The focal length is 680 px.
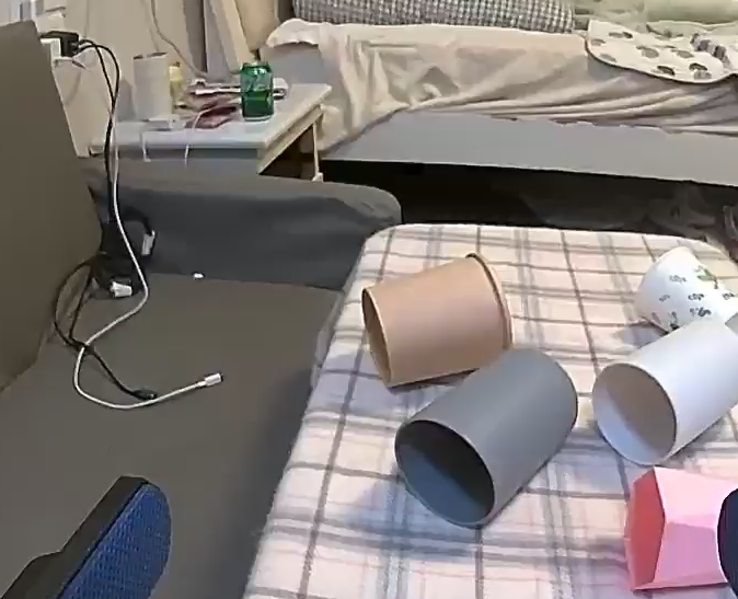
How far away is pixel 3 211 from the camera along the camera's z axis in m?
0.850

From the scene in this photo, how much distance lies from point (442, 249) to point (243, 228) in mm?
460

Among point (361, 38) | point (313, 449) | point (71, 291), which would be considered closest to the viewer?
point (313, 449)

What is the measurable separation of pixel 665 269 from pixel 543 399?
0.205 meters

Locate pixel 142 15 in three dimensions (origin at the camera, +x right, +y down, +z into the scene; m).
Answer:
(-0.532, -0.643, 1.392)

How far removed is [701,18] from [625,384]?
1.932 metres

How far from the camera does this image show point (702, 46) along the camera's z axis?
158.0 cm

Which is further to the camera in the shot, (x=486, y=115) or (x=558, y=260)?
(x=486, y=115)

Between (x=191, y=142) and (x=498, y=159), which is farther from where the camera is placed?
(x=498, y=159)

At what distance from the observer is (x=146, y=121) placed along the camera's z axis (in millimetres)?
1343

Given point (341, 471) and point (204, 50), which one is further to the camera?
point (204, 50)

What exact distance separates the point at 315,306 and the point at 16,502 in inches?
20.28

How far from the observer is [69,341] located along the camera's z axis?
0.912 m

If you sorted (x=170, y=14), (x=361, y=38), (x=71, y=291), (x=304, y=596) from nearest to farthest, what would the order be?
1. (x=304, y=596)
2. (x=71, y=291)
3. (x=170, y=14)
4. (x=361, y=38)

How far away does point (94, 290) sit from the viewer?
103.1 cm

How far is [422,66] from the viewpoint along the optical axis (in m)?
1.645

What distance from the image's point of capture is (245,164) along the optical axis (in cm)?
124.7

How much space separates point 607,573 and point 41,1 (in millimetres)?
1200

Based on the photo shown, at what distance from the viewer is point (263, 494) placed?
2.203 ft

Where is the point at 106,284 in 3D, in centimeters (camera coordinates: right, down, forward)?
(-42.5, -2.4, 103.3)

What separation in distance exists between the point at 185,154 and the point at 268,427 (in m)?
0.690

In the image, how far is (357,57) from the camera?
1.657 meters

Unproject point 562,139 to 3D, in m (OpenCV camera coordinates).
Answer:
(0.486, -0.408, 1.631)
